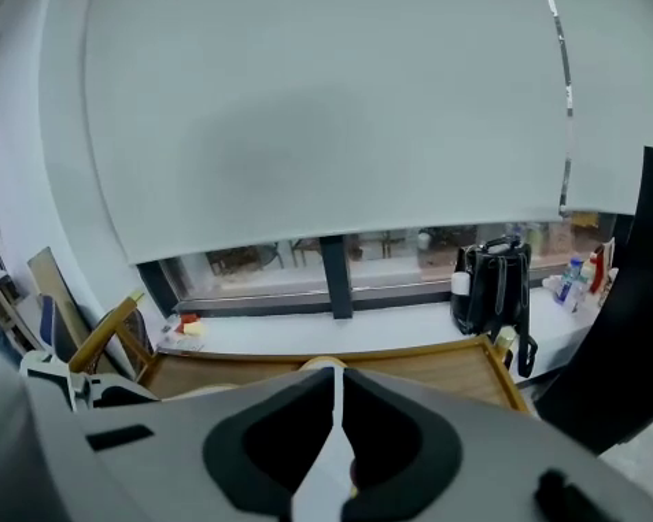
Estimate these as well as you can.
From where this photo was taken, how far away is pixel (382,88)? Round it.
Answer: Somewhere near 42 centimeters.
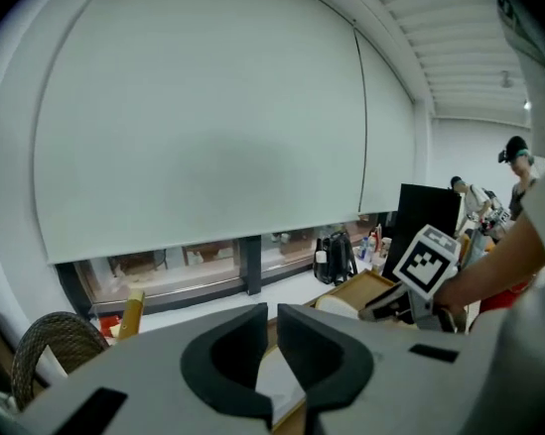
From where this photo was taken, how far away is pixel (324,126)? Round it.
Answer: Somewhere near 72 centimeters.
